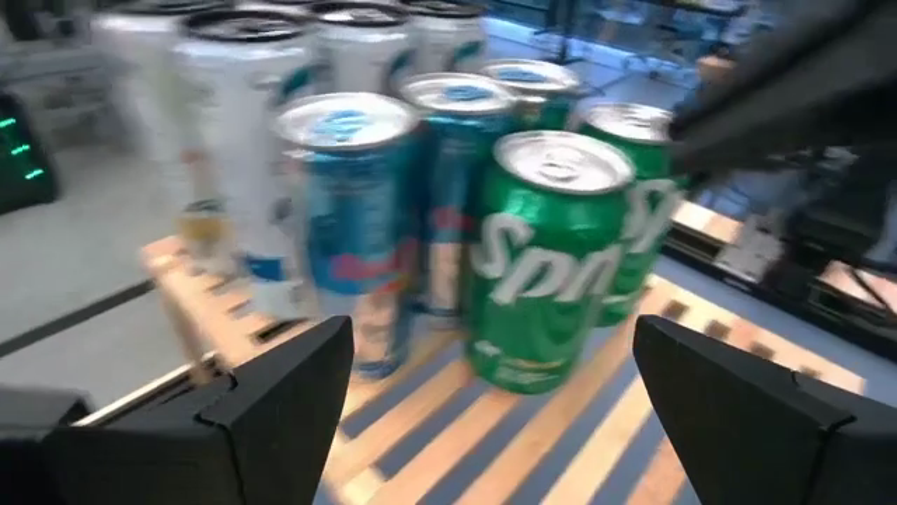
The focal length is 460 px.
In the hand cam, gripper up or down to aim squarely at the cans located at (489, 337)?
Down, in its own frame.
How far ahead, along the approach direction, is the cans located at (489, 337) from the gripper fingers (inches)?
Around 4.1 inches forward.
How much reach is still needed along the approach axis to get level with the green Sprite can located at (540, 260) (inches)?
The green Sprite can located at (540, 260) is 3.0 inches ahead.
Lateral shift needed to align the end effector with the green Sprite can located at (540, 260) (inches)?
Roughly 1.0 inches to the right for the green Sprite can located at (540, 260).
